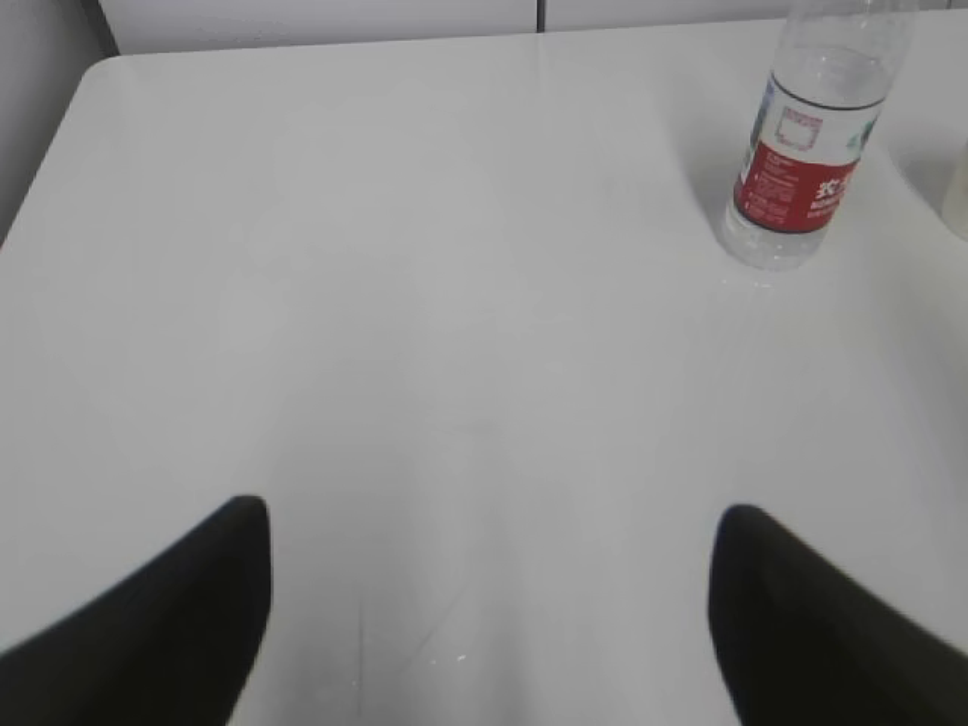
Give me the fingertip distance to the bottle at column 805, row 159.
0.344m in a straight line.

